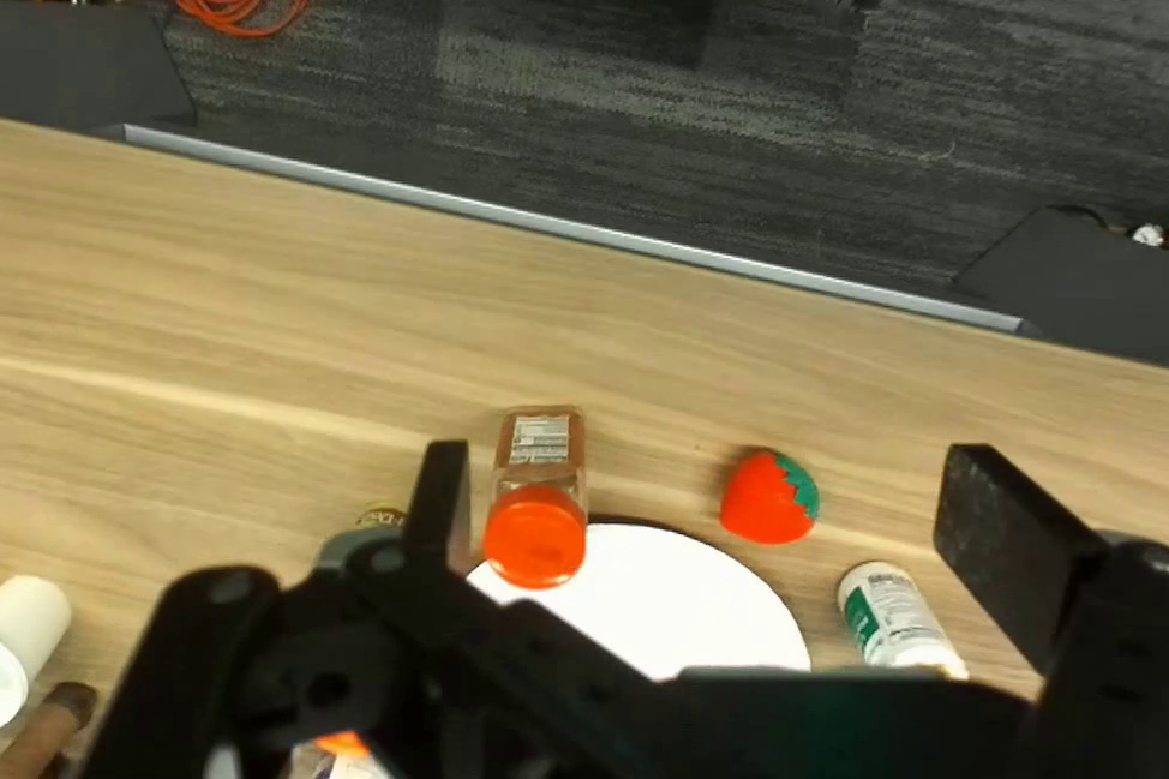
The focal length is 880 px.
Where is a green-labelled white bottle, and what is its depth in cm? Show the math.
Pixel: (895, 617)
Edge pixels: (860, 652), (930, 610)
Span in pixels = √((930 - 860)² + (652 - 610)²) = 82 px
Real span ≈ 4.2 cm
Depth = focal length × real span / span in pixels = 880 × 4.2 / 82 = 45.1 cm
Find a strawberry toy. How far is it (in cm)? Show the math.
Pixel: (768, 497)
Edge pixels: (724, 483), (818, 515)
Span in pixels = √((818 - 724)² + (515 - 483)²) = 99 px
Real span ≈ 4.8 cm
Depth = focal length × real span / span in pixels = 880 × 4.8 / 99 = 42.7 cm
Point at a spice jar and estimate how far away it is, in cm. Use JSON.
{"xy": [538, 495], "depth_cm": 36.8}
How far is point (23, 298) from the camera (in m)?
0.459
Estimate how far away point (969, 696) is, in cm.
9.3
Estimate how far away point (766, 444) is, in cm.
46.2
